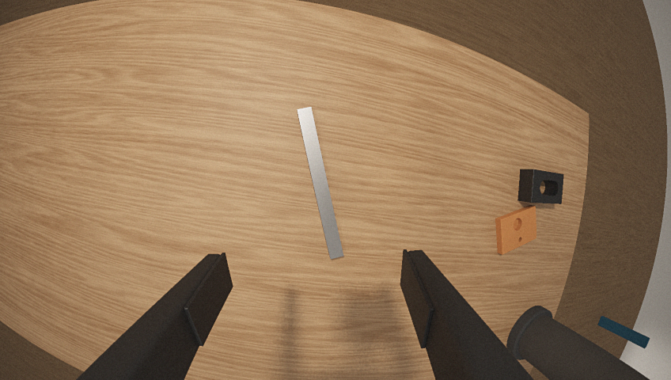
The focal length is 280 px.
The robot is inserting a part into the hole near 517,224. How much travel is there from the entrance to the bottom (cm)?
0.7 centimetres.
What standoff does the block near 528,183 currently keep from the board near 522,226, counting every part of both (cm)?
0.5 centimetres.
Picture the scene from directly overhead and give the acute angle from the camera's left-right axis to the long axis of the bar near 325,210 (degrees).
78°.
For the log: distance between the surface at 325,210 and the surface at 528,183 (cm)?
24.7 centimetres.
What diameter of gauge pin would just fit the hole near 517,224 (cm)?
1.6 centimetres.
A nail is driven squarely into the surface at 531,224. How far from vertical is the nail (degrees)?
0°.
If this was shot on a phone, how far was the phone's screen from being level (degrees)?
10°.
